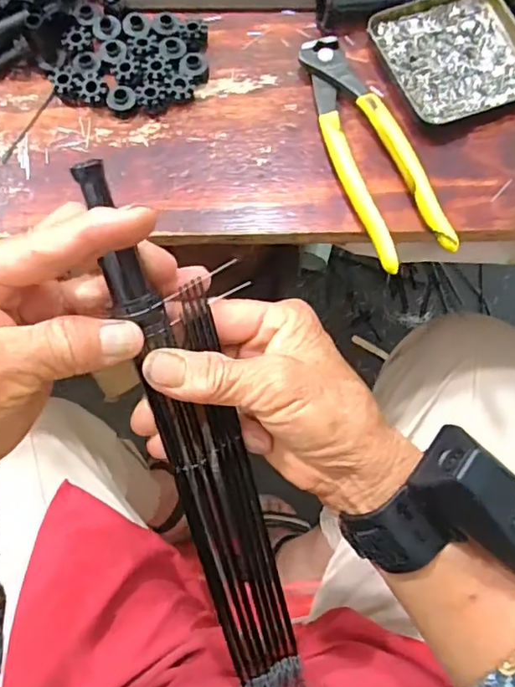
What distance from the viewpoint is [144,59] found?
0.365m

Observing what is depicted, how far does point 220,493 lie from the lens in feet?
0.897

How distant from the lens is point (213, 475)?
0.271 m

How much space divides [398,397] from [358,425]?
0.261 metres

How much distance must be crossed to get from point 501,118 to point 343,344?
0.746 metres

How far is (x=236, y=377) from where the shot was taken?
240mm

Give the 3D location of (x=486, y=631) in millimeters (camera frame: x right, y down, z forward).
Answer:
(106, 133, 246)

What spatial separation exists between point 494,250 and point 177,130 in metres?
0.252

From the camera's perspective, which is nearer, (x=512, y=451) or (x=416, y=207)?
(x=416, y=207)

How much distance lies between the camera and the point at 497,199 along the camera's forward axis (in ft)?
1.142

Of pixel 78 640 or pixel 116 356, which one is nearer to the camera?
pixel 116 356

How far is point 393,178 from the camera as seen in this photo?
350 millimetres

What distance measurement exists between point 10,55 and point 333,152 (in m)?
0.221

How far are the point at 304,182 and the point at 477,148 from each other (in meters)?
0.116

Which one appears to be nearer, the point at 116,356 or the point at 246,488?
the point at 116,356

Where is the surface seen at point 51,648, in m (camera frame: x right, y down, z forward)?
(-0.153, 0.228, 0.404)

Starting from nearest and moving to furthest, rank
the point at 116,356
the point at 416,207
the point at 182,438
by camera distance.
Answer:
the point at 116,356 < the point at 182,438 < the point at 416,207

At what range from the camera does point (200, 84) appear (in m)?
0.372

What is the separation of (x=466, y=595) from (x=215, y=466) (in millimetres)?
132

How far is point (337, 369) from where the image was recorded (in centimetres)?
25.6

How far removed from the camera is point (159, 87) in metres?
0.358

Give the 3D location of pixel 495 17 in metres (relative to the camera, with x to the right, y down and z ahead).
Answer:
(0.164, -0.224, 0.379)

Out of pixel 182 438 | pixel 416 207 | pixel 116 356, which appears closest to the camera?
pixel 116 356
